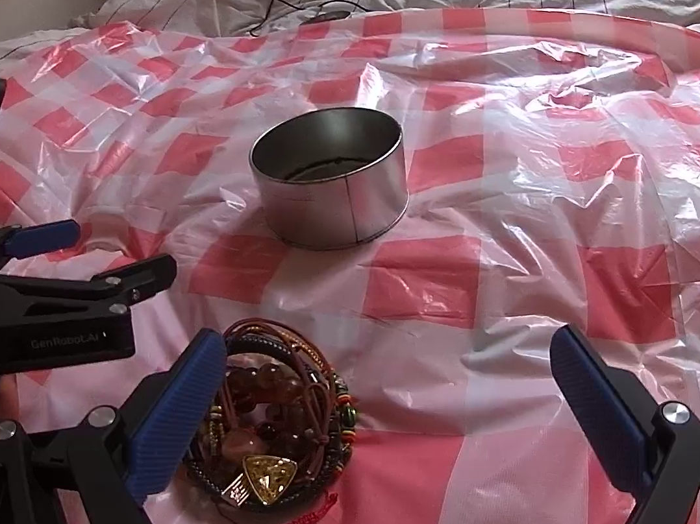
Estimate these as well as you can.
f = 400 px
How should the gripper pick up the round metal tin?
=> Grip it gently by its rim or across its sides and lift it straight up.
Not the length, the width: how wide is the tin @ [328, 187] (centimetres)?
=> 9.2
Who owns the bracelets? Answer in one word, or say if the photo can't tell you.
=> Unknown
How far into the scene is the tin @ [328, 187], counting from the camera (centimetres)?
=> 21.4
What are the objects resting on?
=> A red-and-white checked plastic sheet
